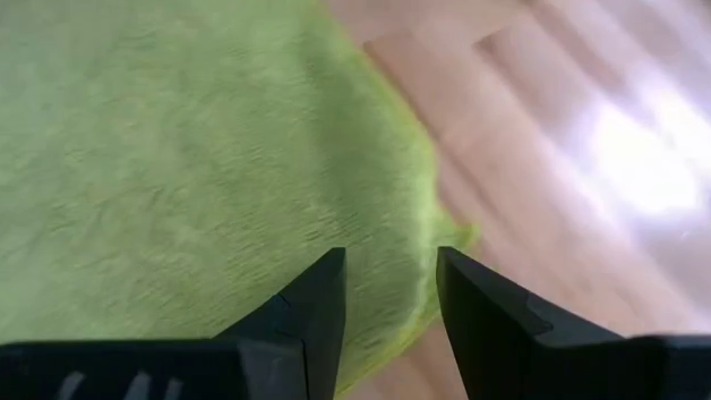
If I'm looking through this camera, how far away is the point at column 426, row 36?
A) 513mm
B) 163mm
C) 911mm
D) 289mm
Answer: B) 163mm
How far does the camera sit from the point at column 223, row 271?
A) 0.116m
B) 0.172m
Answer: A) 0.116m
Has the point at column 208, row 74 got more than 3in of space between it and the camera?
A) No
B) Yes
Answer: B) Yes
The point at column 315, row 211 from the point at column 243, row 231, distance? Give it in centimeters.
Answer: 2.4cm.
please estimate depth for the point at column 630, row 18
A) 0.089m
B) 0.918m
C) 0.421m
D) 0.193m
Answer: D) 0.193m
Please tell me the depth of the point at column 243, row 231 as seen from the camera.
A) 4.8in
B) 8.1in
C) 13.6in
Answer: A) 4.8in
